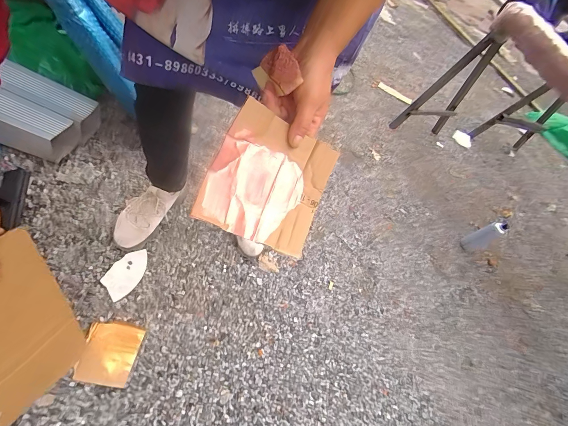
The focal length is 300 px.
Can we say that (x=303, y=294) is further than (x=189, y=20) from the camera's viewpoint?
Yes

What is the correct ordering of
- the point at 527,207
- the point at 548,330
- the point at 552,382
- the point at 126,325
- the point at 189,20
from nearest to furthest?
the point at 189,20 < the point at 126,325 < the point at 552,382 < the point at 548,330 < the point at 527,207

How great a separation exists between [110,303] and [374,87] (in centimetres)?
165.8

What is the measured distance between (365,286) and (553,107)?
1.364 m

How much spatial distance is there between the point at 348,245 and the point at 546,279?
87.1 cm

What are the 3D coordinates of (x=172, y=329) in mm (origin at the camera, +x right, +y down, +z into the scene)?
(-278, 290, 750)

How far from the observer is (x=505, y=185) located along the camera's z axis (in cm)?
148.9

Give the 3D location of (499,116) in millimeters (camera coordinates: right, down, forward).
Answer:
(1109, -495, 1552)

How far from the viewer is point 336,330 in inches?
34.95

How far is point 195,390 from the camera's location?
69.5 centimetres

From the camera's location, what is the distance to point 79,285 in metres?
0.735

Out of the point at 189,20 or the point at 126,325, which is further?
the point at 126,325

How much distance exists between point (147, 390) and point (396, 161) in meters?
1.245

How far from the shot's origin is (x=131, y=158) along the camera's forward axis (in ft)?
3.156

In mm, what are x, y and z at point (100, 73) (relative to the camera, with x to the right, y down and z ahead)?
(-468, -355, 768)

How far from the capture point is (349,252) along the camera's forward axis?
3.420ft

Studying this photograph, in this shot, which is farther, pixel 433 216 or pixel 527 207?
pixel 527 207

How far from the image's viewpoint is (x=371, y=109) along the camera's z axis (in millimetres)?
1550

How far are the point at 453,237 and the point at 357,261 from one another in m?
0.468

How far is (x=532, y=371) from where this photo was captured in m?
0.999

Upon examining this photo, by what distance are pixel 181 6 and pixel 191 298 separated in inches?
25.47

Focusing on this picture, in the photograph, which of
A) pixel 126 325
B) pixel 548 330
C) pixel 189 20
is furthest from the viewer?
pixel 548 330

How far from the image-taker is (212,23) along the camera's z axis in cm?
46.2
